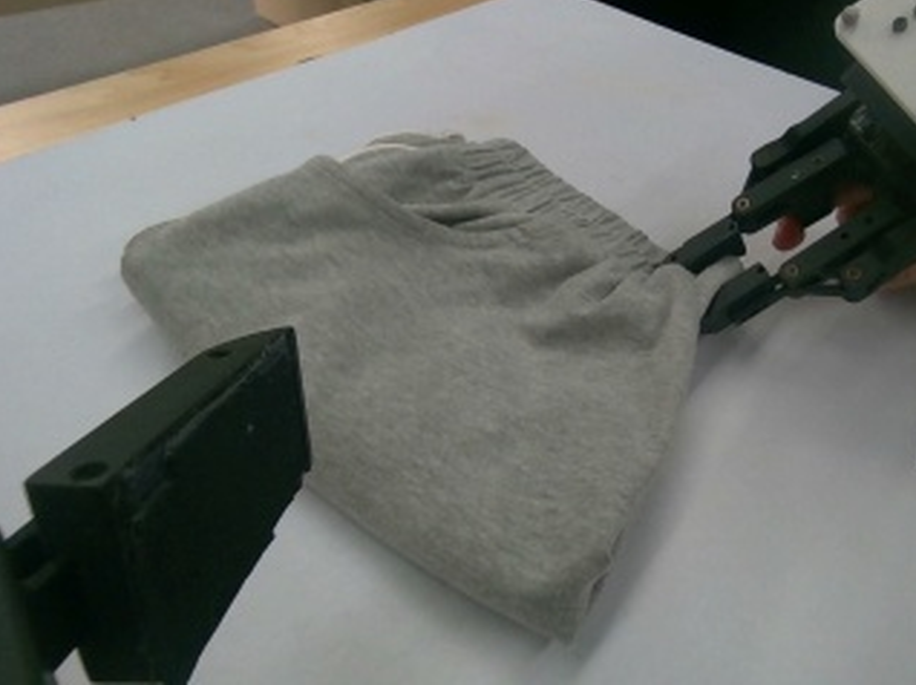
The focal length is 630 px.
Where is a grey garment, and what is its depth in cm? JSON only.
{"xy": [482, 303], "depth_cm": 26.3}
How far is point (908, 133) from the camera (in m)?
0.208
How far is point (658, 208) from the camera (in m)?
0.354
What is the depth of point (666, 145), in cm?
40.4
